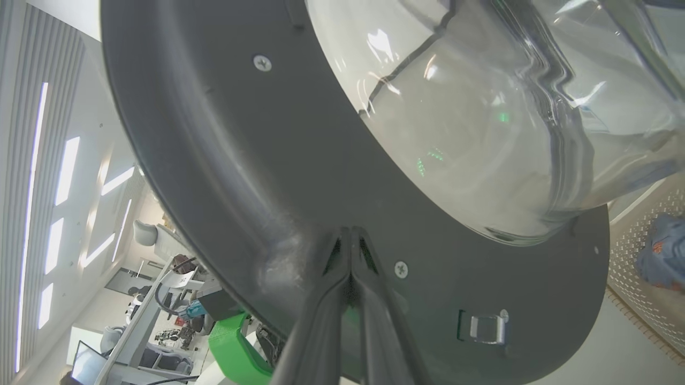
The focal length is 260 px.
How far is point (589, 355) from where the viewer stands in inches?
15.29

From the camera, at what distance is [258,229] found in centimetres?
10.6

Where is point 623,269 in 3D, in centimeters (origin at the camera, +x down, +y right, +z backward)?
(9.5, 34.5, -30.8)

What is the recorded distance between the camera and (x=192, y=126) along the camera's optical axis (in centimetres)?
10.3

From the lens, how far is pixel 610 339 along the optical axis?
1.231 ft

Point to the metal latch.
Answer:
(485, 328)

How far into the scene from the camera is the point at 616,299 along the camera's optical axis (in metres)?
0.389

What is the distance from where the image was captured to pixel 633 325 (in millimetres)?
358

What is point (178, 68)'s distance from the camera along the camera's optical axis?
0.340 feet

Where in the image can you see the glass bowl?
(481,117)

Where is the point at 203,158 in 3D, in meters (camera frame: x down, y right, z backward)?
(-0.013, -0.054, -0.103)

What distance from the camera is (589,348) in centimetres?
39.3
